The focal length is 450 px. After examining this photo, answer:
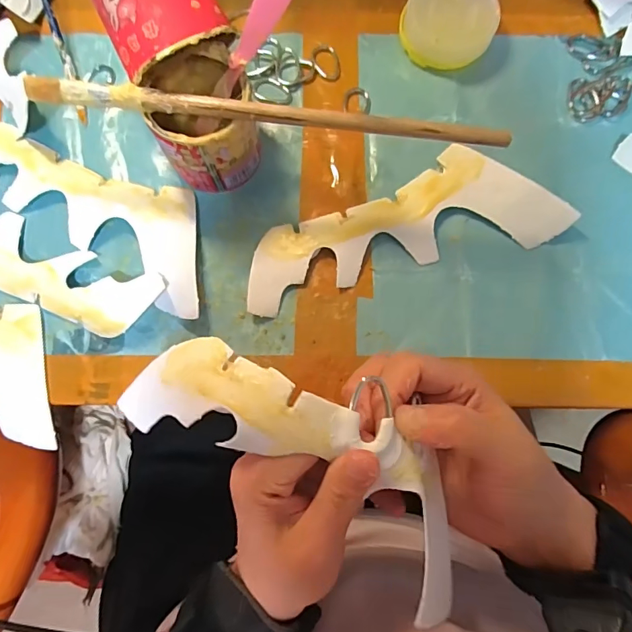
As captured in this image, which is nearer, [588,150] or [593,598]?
[593,598]

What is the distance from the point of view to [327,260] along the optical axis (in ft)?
1.033

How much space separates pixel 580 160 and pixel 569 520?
0.247m

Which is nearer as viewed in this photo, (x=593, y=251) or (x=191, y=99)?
(x=191, y=99)

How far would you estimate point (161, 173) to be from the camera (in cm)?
32.2

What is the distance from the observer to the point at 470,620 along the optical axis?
10.96 inches

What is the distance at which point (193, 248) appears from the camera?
0.979ft

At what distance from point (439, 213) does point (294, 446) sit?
0.656 feet

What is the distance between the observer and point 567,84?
336 mm

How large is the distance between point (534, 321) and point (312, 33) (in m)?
0.266

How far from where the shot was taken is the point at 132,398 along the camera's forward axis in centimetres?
22.5

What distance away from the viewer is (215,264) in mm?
314

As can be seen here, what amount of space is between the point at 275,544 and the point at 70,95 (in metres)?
0.256

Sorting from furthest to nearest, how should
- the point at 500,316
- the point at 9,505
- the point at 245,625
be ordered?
the point at 9,505 → the point at 500,316 → the point at 245,625

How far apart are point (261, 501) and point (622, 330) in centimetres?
27.0

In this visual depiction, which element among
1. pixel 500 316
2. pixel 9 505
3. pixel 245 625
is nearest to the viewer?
pixel 245 625

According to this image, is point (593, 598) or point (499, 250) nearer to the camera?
point (593, 598)

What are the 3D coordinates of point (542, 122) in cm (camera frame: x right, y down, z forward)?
(16.6, -14.3, 33.2)

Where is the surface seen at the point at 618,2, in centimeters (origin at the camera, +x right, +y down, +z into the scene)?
(22.3, -23.1, 33.2)

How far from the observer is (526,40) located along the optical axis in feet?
1.120

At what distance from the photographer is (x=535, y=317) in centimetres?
31.2

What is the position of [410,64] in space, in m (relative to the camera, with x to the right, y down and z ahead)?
(0.071, -0.188, 0.337)

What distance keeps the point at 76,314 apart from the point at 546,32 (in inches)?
15.78
